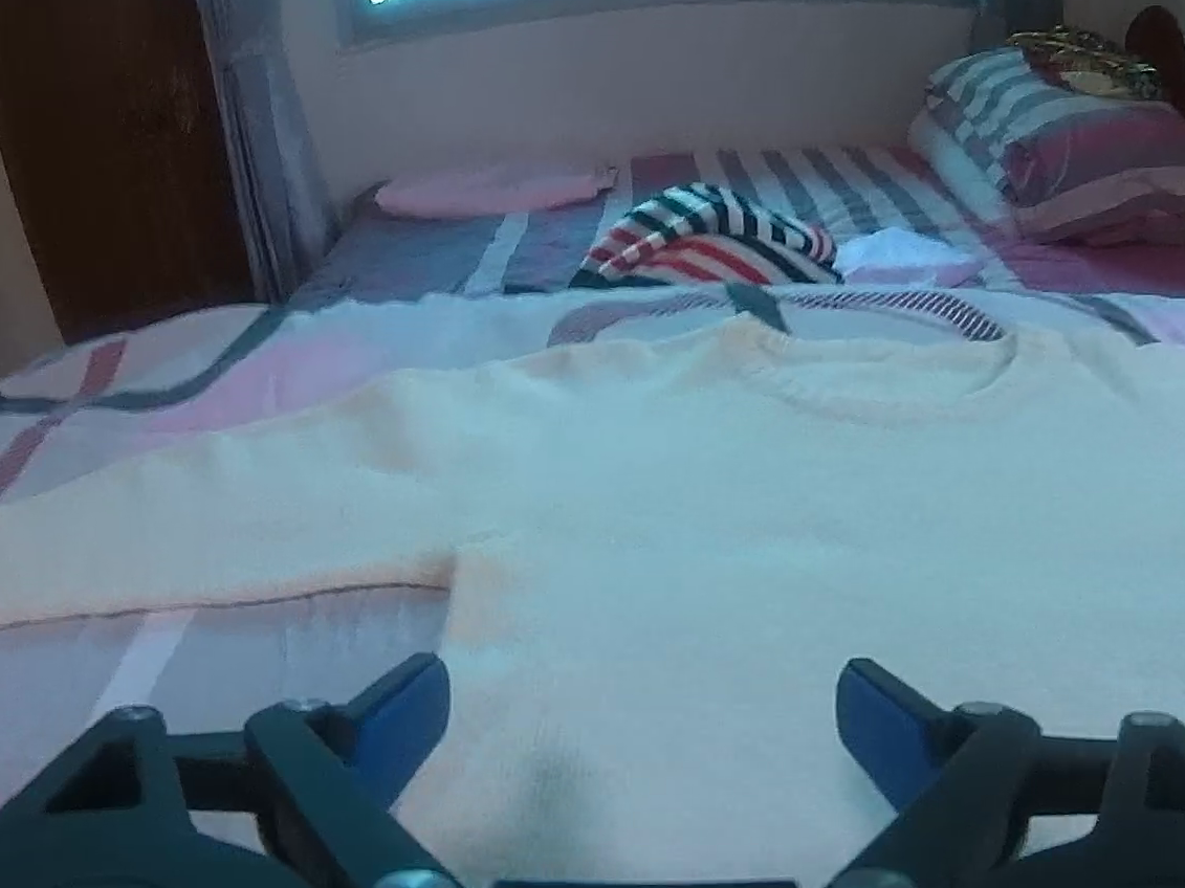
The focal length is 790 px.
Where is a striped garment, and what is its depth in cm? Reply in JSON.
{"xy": [693, 234], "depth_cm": 87.8}
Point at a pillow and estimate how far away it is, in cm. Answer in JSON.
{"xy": [1082, 167], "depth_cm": 114.2}
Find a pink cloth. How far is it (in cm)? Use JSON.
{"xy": [483, 191], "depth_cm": 155.9}
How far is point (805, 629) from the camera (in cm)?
24.3
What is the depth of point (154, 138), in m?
1.654
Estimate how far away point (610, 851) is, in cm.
18.5
